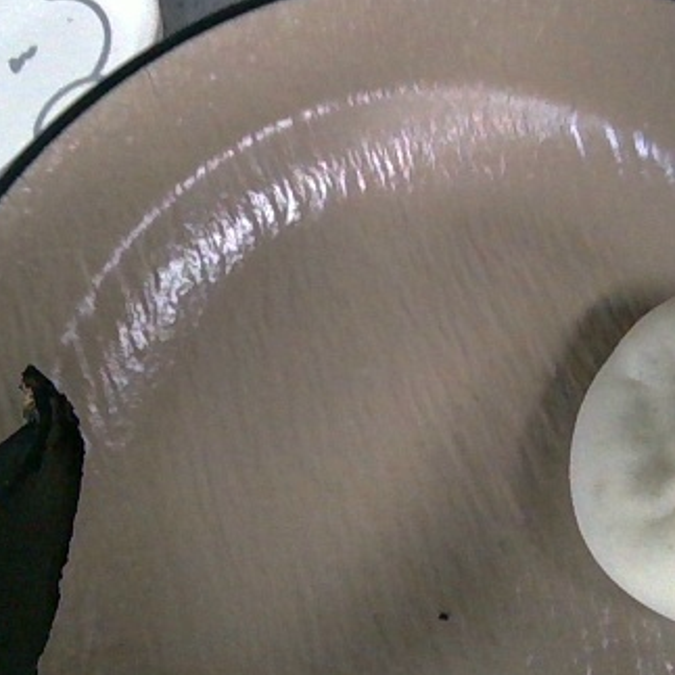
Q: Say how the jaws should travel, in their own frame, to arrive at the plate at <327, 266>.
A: left by 0.5 in; down by 1.0 in; forward by 3.3 in
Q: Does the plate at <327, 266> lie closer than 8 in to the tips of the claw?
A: yes
